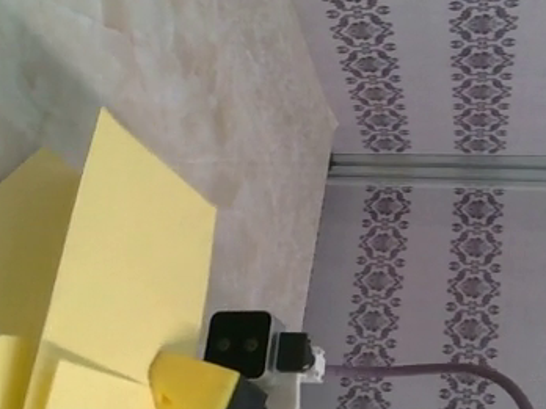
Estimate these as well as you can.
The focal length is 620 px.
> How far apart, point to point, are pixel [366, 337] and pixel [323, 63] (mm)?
Approx. 372 mm
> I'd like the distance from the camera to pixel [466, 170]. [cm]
Approx. 89.7 cm
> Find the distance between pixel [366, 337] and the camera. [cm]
Approx. 84.6 cm
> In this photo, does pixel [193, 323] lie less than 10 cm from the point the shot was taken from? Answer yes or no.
No
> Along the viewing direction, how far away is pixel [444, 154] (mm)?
Approx. 903 mm
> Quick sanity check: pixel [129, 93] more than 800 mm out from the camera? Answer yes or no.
No
